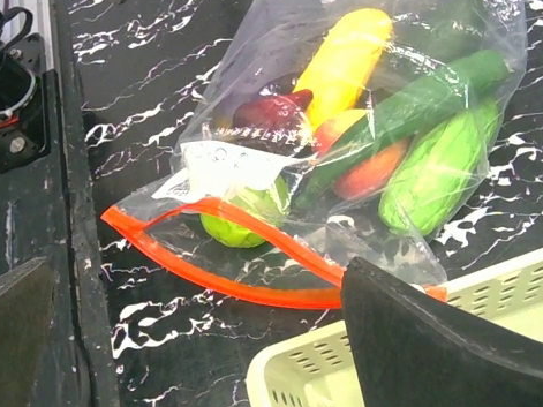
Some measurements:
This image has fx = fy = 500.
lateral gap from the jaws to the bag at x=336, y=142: 3.6 inches to the right
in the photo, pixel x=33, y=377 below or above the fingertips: below
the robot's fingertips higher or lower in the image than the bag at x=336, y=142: lower
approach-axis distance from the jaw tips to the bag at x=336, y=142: 6.2 inches
